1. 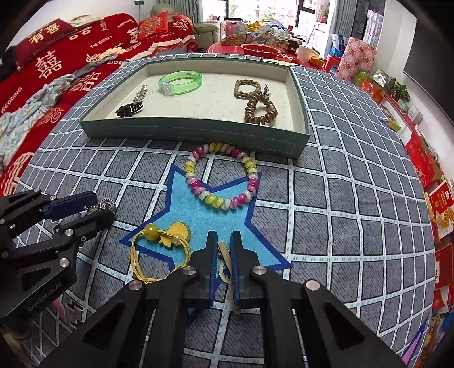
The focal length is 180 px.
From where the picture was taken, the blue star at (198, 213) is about 6 inches away.
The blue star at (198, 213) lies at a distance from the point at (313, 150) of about 6 inches.
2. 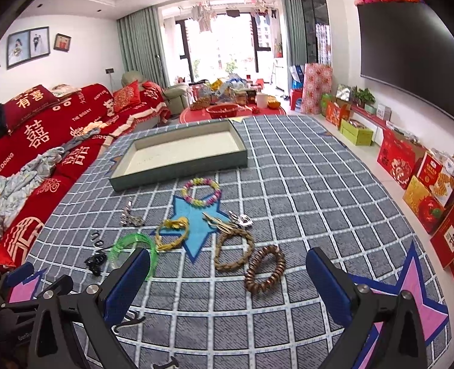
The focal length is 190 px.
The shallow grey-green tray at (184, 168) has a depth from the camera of 14 inches.
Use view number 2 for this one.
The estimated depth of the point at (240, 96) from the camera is 48 inches.
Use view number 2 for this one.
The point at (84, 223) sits 11 inches from the camera.
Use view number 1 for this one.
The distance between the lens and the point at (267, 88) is 10 inches.
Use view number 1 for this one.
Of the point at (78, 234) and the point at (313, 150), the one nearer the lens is the point at (78, 234).
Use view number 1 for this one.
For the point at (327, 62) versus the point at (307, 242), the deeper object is the point at (327, 62).
